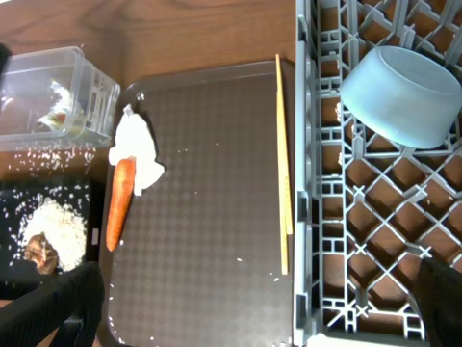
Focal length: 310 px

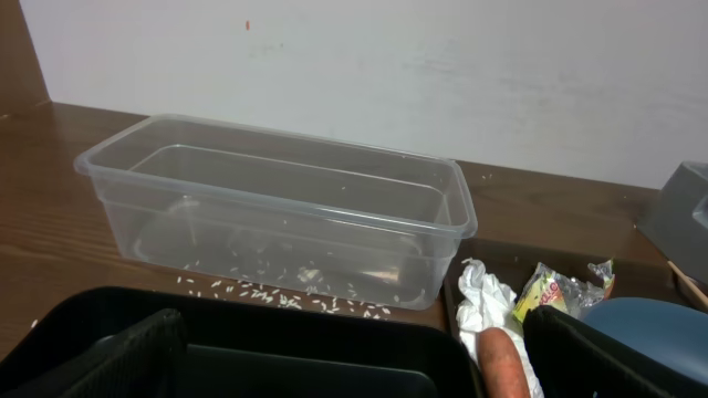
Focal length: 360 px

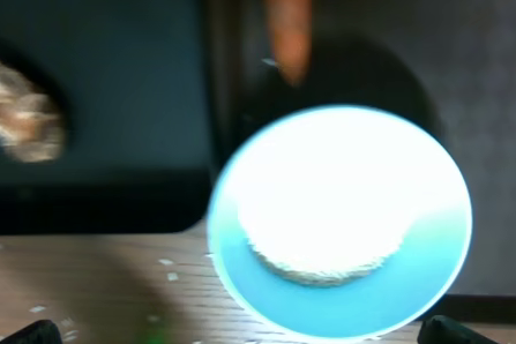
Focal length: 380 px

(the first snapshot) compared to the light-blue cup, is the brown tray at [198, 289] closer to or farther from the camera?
farther
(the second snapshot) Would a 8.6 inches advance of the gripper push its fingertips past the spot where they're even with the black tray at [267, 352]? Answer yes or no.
yes
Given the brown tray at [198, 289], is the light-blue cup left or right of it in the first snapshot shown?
right
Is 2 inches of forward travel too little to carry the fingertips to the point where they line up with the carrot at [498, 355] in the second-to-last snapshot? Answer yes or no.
yes
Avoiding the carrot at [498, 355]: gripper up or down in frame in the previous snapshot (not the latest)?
up
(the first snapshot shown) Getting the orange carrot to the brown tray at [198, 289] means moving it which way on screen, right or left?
right
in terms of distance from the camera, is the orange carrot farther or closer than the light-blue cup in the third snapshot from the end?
farther
